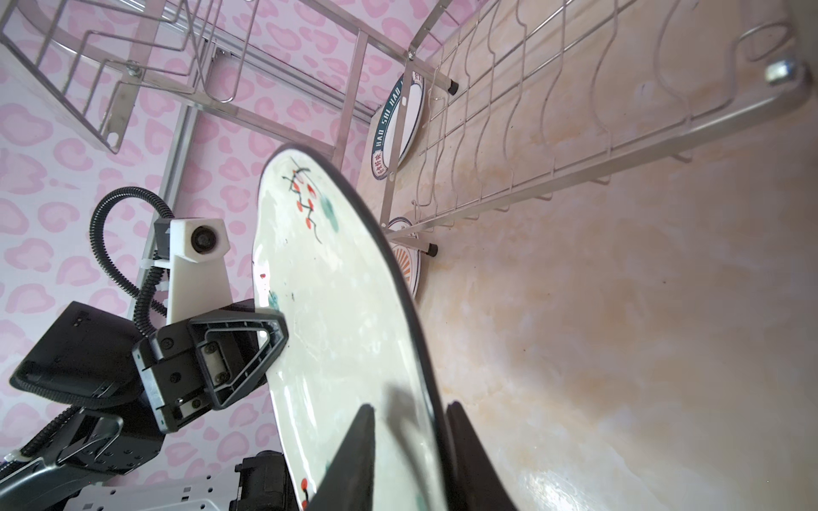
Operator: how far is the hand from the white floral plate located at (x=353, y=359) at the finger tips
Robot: 3.6 cm.
